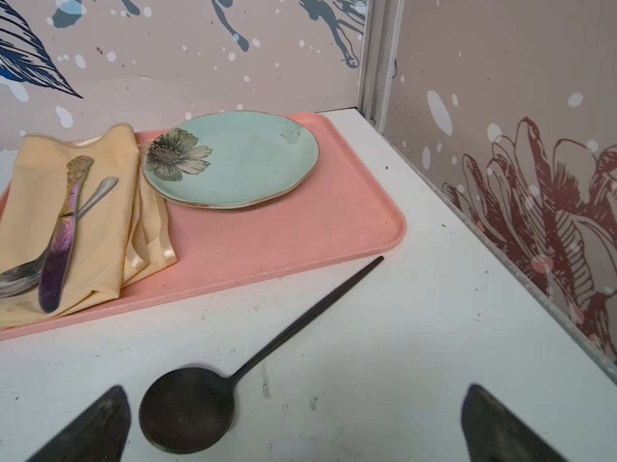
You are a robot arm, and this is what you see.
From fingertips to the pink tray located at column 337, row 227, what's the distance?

230 mm

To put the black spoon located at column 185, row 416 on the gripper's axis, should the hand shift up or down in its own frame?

down

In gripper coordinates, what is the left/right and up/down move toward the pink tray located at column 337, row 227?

right by 38 mm, down by 65 mm

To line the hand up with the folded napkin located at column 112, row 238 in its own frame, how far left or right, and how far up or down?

left by 156 mm, down by 54 mm

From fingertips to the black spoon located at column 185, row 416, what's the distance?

124 mm

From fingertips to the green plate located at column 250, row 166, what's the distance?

313 mm

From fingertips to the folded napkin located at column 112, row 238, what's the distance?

243 mm

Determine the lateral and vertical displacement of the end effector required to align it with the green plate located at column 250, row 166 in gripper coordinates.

left by 55 mm, down by 38 mm

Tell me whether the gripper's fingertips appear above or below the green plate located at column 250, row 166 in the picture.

below

